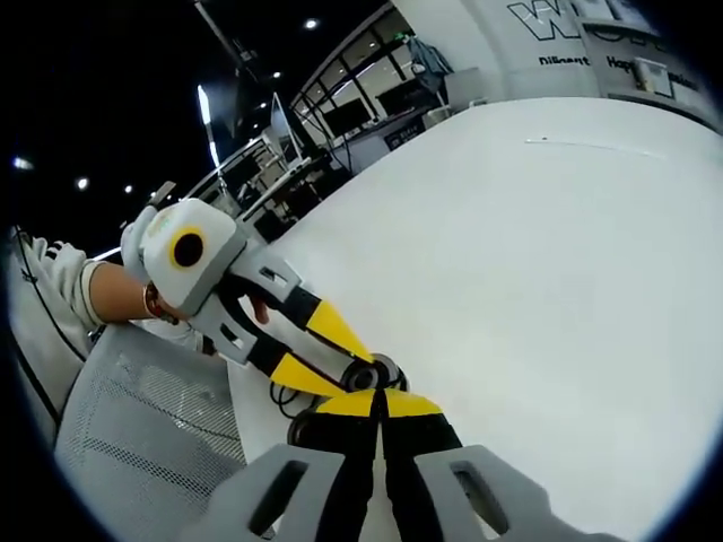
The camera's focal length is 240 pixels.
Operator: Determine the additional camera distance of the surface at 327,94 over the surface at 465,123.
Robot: about 297.2 cm
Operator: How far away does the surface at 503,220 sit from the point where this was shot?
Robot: about 20.3 cm
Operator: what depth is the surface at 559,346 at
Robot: about 10.2 cm
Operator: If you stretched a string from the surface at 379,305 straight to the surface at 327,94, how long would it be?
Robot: about 493.3 cm
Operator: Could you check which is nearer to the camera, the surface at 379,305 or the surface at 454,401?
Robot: the surface at 454,401
